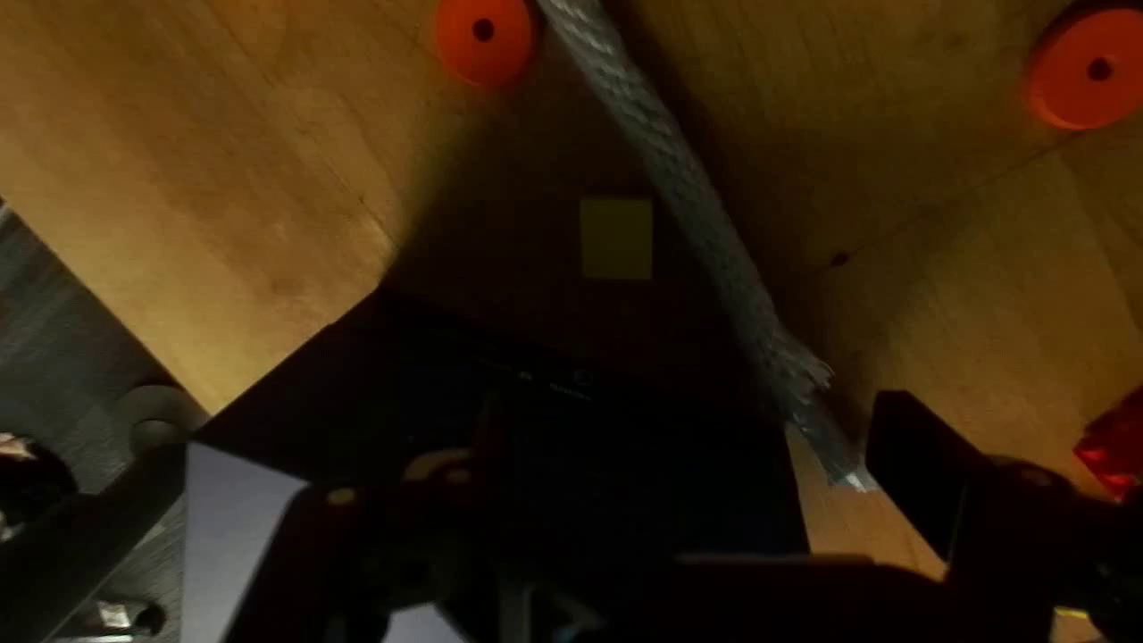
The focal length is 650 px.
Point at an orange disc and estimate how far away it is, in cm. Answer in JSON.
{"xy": [486, 28], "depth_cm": 22.3}
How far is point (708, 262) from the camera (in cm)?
23.7
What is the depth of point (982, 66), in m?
0.211
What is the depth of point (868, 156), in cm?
22.9
